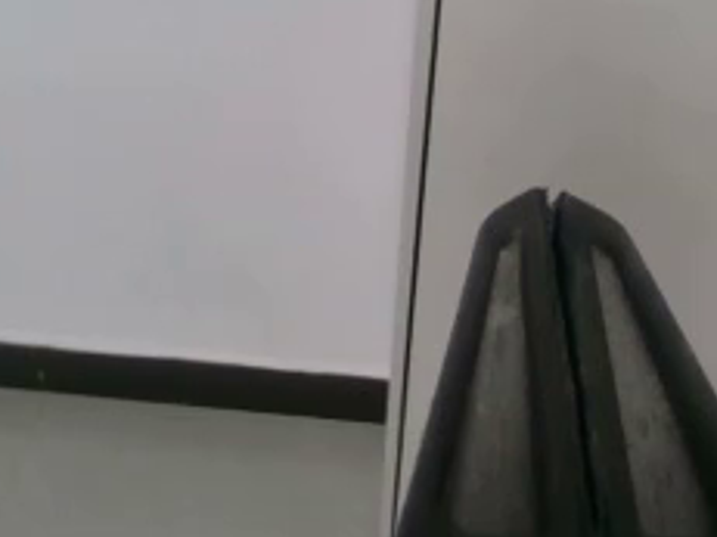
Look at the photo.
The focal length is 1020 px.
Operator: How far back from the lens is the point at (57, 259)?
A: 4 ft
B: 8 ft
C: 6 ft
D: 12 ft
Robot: A
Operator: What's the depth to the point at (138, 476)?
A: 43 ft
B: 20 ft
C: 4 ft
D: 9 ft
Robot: C
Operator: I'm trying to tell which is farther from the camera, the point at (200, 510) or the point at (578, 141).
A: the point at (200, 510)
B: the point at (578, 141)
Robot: A
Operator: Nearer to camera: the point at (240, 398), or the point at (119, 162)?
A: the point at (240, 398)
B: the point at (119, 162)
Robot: B
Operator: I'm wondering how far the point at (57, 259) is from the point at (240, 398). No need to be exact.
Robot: 1 ft
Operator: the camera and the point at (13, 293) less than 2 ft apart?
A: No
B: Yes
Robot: A
